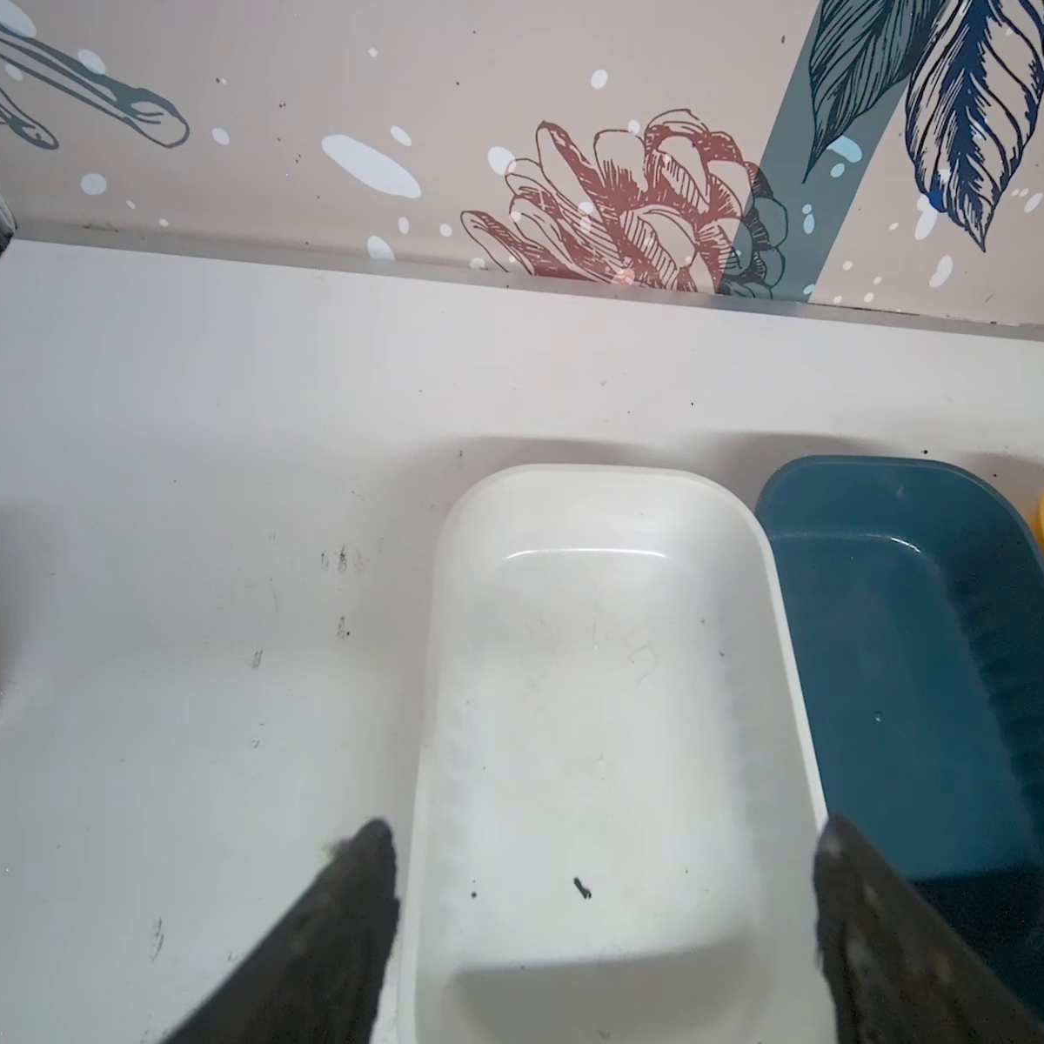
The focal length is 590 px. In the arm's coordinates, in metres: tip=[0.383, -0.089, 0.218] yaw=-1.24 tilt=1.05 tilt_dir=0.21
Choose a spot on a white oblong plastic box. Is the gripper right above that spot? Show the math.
White oblong plastic box: pixel (620, 810)
Spot straight below the gripper: (516, 888)
Offset right in the picture ≈ 0.047 m
Offset up in the picture ≈ 0.030 m
Picture right, in the arm's axes = (cos(yaw), sin(yaw)) = (cos(-1.24), sin(-1.24)) = (0.325, -0.946)
Picture up, in the arm's axes = (-sin(yaw), cos(yaw)) = (0.946, 0.325)
Move = offset right * picture right + offset up * picture up = 0.047 * (0.325, -0.946) + 0.030 * (0.946, 0.325) = (0.044, -0.035) m
New position = tip + move = (0.383, -0.089) + (0.044, -0.035) = (0.427, -0.124) m
Distance to move = sqrt(0.044^2 + (-0.035)^2) = 0.056 m
Lined up (within 0.02 m)? 0.056 >= 0.02, so no
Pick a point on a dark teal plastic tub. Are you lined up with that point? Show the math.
Dark teal plastic tub: pixel (974, 759)
Spot straight below the gripper: (516, 888)
Offset right in the picture ≈ 0.250 m
Offset up in the picture ≈ 0.058 m
Picture right, in the arm's axes = (cos(yaw), sin(yaw)) = (cos(-1.24), sin(-1.24)) = (0.325, -0.946)
Picture up, in the arm's axes = (-sin(yaw), cos(yaw)) = (0.946, 0.325)
Move = offset right * picture right + offset up * picture up = 0.250 * (0.325, -0.946) + 0.058 * (0.946, 0.325) = (0.136, -0.218) m
New position = tip + move = (0.383, -0.089) + (0.136, -0.218) = (0.519, -0.307) m
Distance to move = sqrt(0.136^2 + (-0.218)^2) = 0.257 m
Lined up (within 0.02 m)? 0.257 >= 0.02, so no
